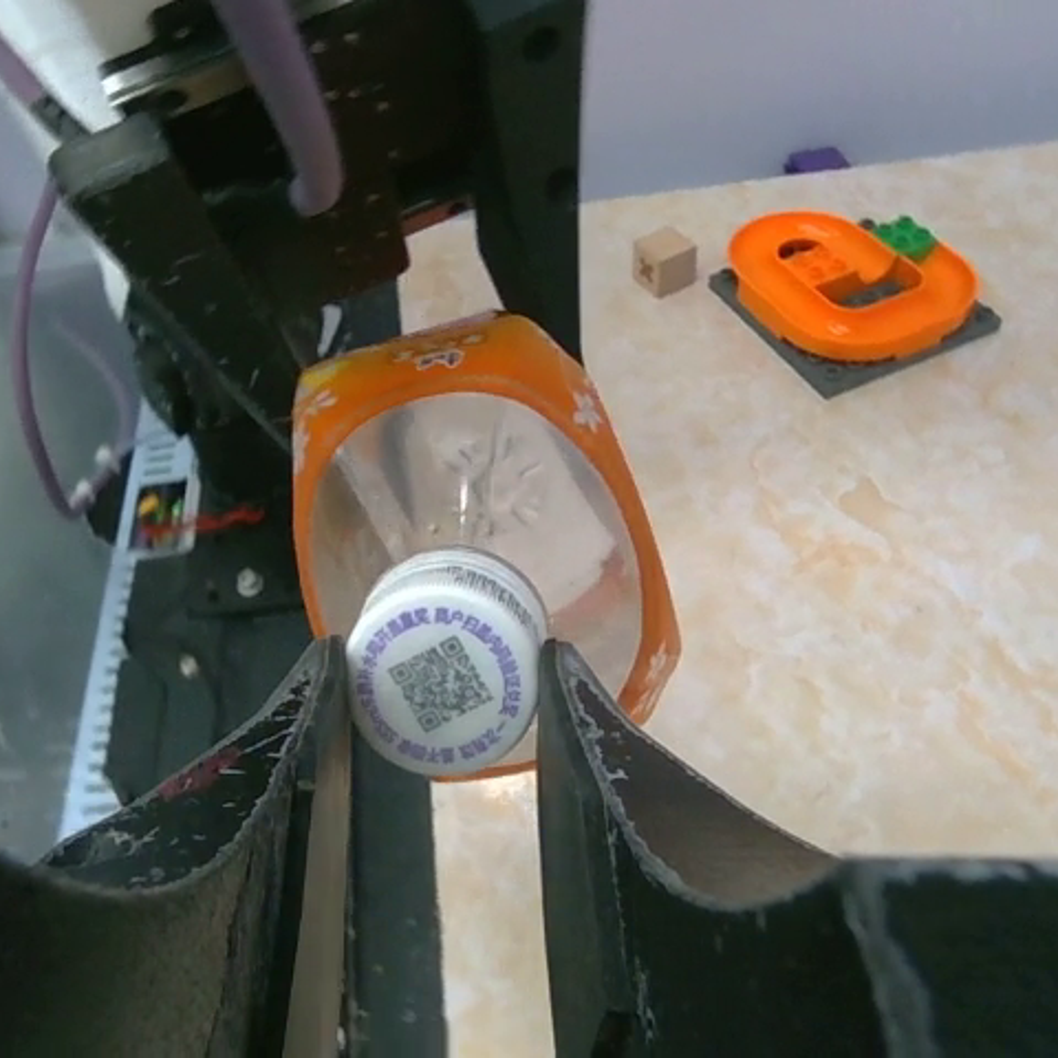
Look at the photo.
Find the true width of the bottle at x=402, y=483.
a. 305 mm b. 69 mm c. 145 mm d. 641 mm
b
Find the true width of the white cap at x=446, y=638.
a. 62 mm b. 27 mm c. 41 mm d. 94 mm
b
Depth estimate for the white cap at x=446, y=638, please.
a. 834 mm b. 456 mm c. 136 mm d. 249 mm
c
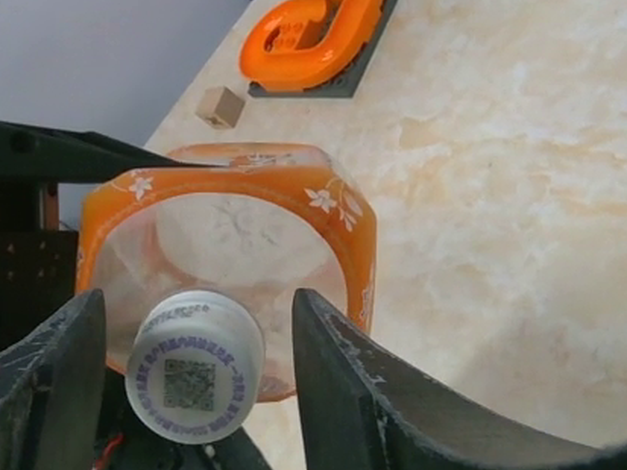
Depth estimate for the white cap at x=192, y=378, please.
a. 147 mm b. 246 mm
a
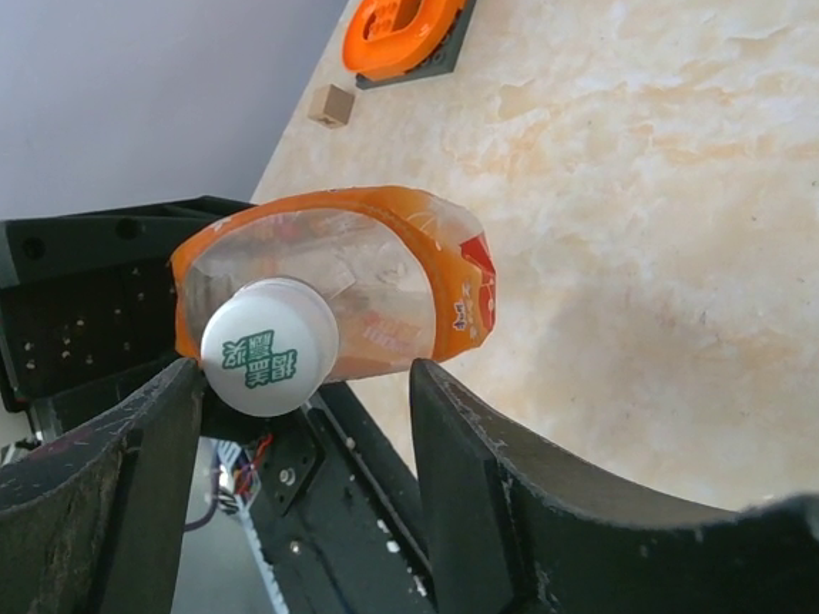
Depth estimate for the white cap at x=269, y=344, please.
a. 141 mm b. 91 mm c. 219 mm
a
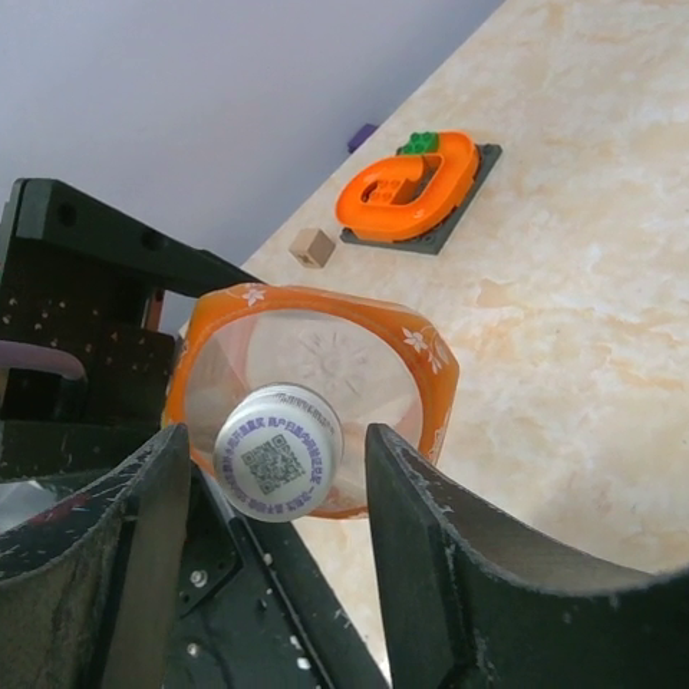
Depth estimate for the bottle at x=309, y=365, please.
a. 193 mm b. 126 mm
a
